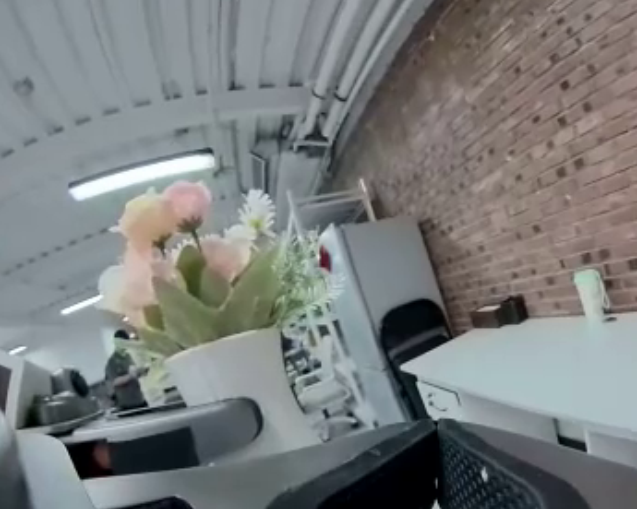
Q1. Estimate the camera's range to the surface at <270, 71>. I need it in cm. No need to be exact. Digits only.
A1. 207

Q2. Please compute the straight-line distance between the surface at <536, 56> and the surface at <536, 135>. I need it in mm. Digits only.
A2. 321

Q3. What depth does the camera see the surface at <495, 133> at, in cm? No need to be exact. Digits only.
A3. 101

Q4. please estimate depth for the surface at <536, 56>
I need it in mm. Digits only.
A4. 733

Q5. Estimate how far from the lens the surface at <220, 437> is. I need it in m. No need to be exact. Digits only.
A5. 0.13

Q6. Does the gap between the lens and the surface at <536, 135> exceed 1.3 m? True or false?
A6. false

